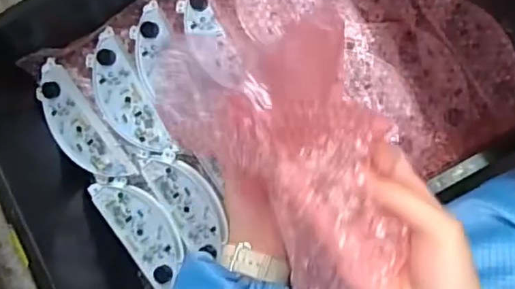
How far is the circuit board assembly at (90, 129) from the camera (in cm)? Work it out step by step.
Endpoints: (47, 58), (134, 176)
Actual size ≈ 18.9 cm
Size in pixels = √((134 − 47)² + (176 − 58)²) = 147 px
Focal length ≈ 540 px
Depth = focal length × actual size / size in pixels = 540 × 18.9 / 147 = 69.4 cm
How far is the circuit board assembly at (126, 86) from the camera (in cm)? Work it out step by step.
Endpoints: (105, 27), (170, 152)
Actual size ≈ 18.0 cm
Size in pixels = √((170 − 105)² + (152 − 27)²) = 141 px
Depth = focal length × actual size / size in pixels = 540 × 18.0 / 141 = 68.9 cm
